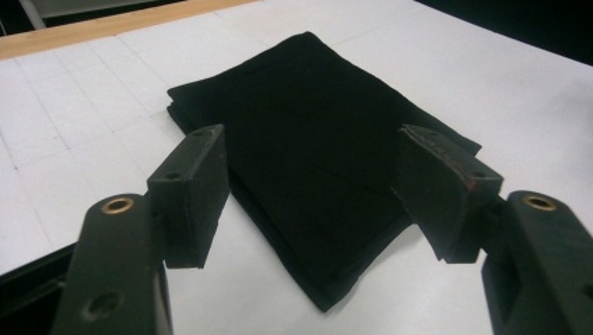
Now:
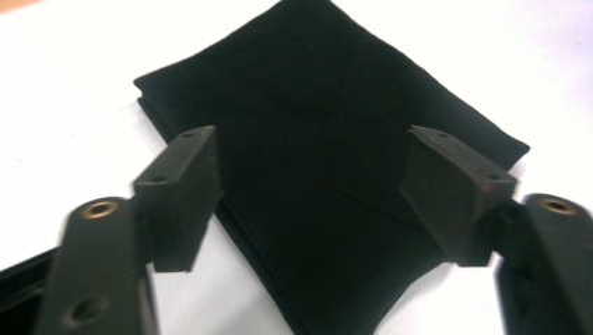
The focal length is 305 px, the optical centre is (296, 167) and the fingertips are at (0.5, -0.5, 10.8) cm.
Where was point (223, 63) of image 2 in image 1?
[238, 81]
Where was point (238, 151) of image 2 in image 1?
[249, 142]
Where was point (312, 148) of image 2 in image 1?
[308, 141]
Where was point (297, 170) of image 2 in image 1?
[296, 156]
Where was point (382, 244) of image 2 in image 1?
[366, 207]
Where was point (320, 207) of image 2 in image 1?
[315, 181]
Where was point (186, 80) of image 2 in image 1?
[209, 91]
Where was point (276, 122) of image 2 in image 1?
[279, 122]
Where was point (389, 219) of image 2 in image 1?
[370, 191]
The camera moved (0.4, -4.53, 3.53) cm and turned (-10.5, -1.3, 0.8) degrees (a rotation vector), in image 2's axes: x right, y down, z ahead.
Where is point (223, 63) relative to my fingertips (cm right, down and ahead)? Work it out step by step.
Same point in image 1: (238, 81)
Lens distortion: small
With the camera's turn undone = (238, 81) rotated by (10.5, 1.3, -0.8) degrees = (240, 18)
Parallax in y = 18 − 63 = -45 px
Pixels from centre = 18 − 167 = -149 px
Depth = (focal length × move down − pixels from centre × move ahead) / parallax = (305 × (-4.53) − (-149) × 3.53) / (-45) = (-1381.65 − (-525.97)) / (-45) = -855.68 / (-45) = 19.0 cm
Right of the camera = (x − centre x) × depth / focal length = (223 − 296) × 19.0 / 305 = -4.5 cm
Down from the camera = (y − centre y) × depth / focal length = (63 − 167) × 19.0 / 305 = -6.5 cm
Offset = (right, down, depth) − fingertips = (-4.5, -6.5, 19.0) − (0.5, -0.5, 10.8) = (-5.0, -6.0, 8.2) cm
Between the fingers? no
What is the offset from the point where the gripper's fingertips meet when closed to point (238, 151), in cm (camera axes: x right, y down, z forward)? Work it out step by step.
Same point in image 1: (249, 142)
Lens distortion: small
With the camera's turn undone = (249, 142) rotated by (10.5, 1.3, -0.8) degrees = (254, 85)
Parallax in y = 85 − 151 = -66 px
Pixels from centre = 85 − 167 = -82 px
Depth = (focal length × move down − pixels from centre × move ahead) / parallax = (305 × (-4.53) − (-82) × 3.53) / (-66) = (-1381.65 − (-289.46)) / (-66) = -1092.19 / (-66) = 16.5 cm
Right of the camera = (x − centre x) × depth / focal length = (238 − 296) × 16.5 / 305 = -3.1 cm
Down from the camera = (y − centre y) × depth / focal length = (151 − 167) × 16.5 / 305 = -0.9 cm
Offset = (right, down, depth) − fingertips = (-3.1, -0.9, 16.5) − (0.5, -0.5, 10.8) = (-3.6, -0.4, 5.7) cm
Between the fingers? no
